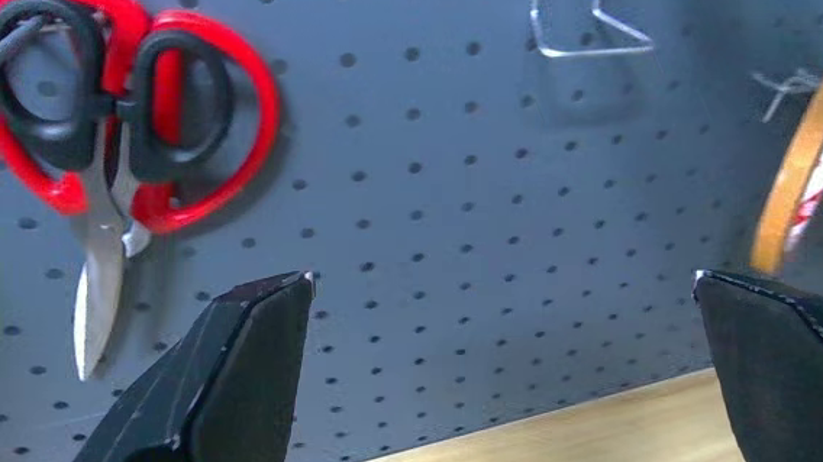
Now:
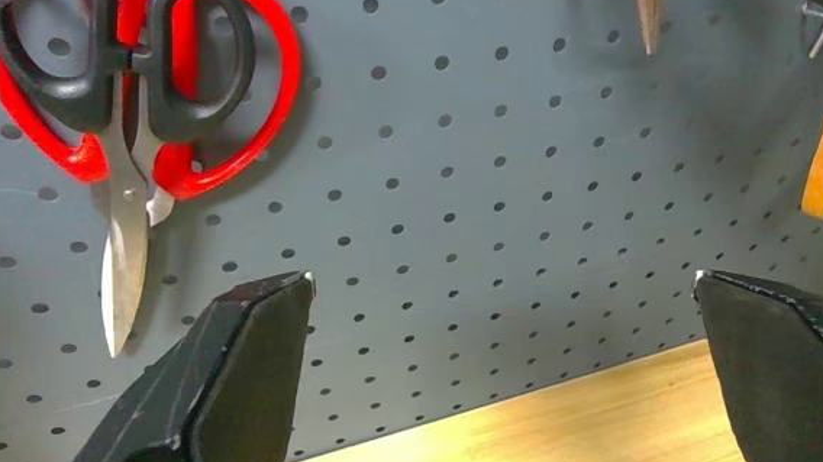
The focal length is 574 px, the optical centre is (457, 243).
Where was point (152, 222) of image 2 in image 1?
[128, 253]
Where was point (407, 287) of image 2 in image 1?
[377, 321]
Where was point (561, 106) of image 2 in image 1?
[527, 158]
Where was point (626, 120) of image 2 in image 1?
[590, 172]
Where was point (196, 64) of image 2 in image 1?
[178, 109]
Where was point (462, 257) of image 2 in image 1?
[431, 294]
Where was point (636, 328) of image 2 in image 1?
[599, 367]
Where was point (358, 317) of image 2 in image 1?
[327, 349]
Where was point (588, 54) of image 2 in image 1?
[554, 111]
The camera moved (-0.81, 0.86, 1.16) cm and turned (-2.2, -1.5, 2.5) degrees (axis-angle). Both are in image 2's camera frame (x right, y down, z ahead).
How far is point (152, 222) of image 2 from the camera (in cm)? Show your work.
Same point in image 1: (128, 253)
Lens distortion: small
Without the rotation = (128, 253) rotated by (2.2, 1.5, -2.5) degrees = (148, 245)
Parallax in y = 245 - 222 = 23 px
Pixels from centre = 245 - 243 = 2 px
Depth = (focal length × move down - pixels from centre × move ahead) / parallax = (574 × 0.86 - 2 × 1.16) / 23 = (493.64 - 2.32) / 23 = 491.32 / 23 = 21.4 cm
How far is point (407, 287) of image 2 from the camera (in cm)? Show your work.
Same point in image 1: (377, 321)
Lens distortion: small
Without the rotation = (377, 321) rotated by (2.2, 1.5, -2.5) degrees = (396, 302)
Parallax in y = 302 - 287 = 15 px
Pixels from centre = 302 - 243 = 59 px
Depth = (focal length × move down - pixels from centre × move ahead) / parallax = (574 × 0.86 - 59 × 1.16) / 15 = (493.64 - 68.44) / 15 = 425.2 / 15 = 28.3 cm
